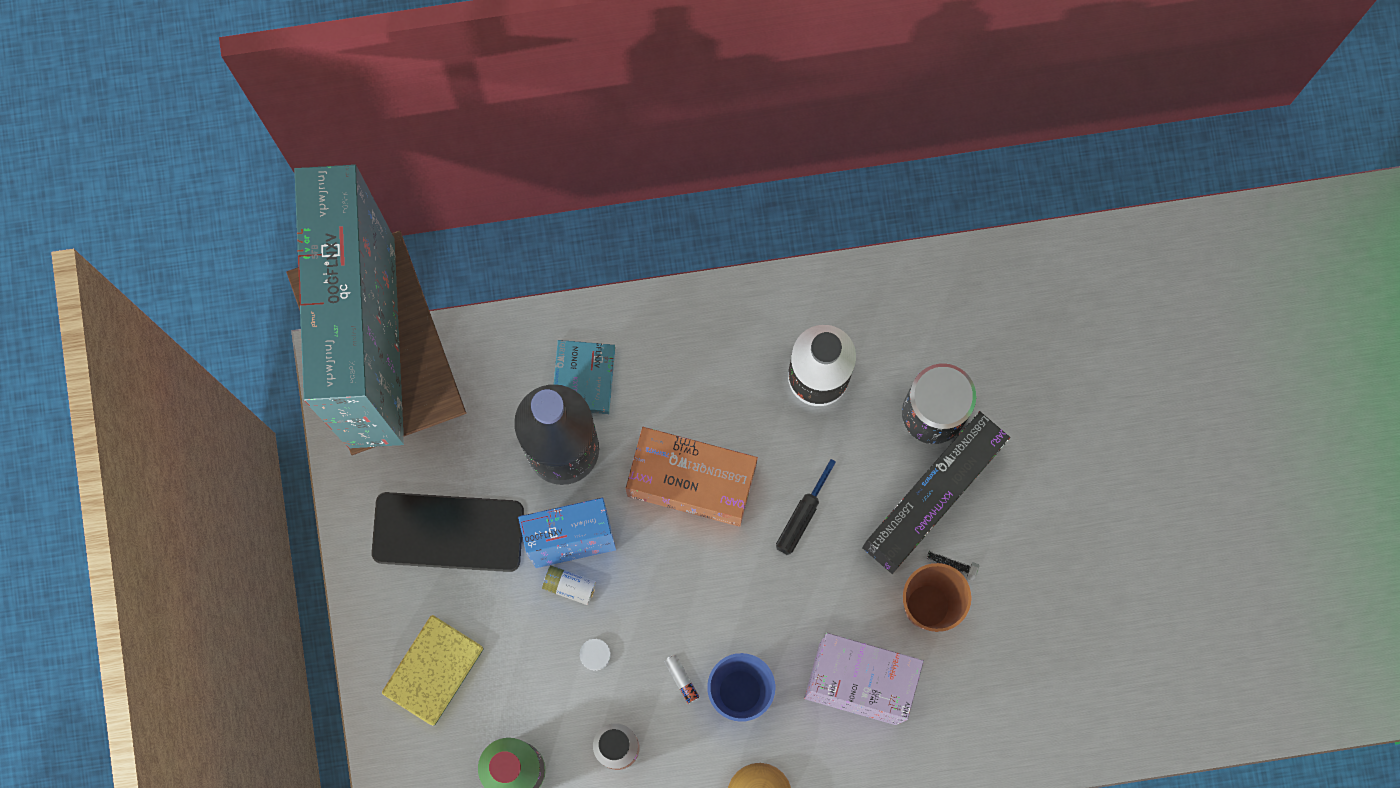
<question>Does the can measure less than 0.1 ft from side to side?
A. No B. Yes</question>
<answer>A.</answer>
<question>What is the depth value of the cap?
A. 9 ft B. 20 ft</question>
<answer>A.</answer>
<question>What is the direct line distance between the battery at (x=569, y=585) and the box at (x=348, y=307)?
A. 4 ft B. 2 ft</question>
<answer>B.</answer>
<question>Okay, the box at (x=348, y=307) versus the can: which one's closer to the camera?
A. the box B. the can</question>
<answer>A.</answer>
